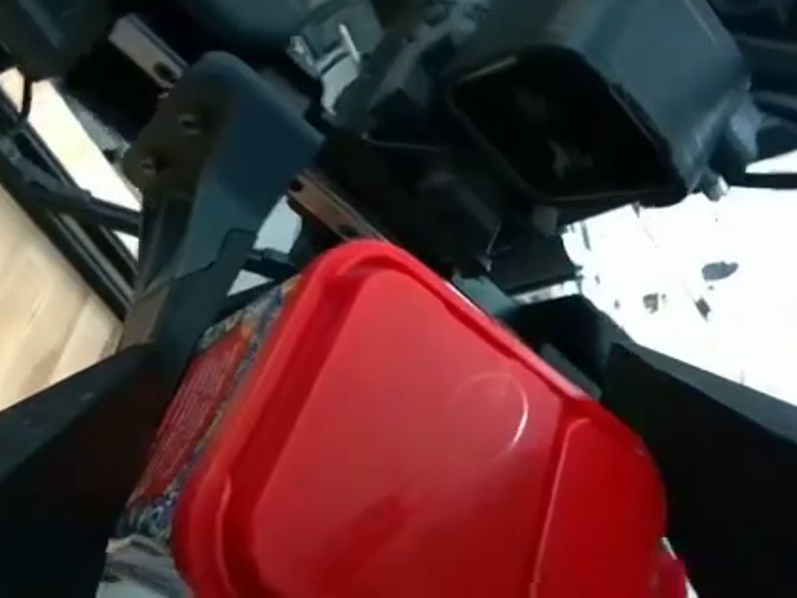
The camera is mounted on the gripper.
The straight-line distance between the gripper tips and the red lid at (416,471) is 0.038 m.
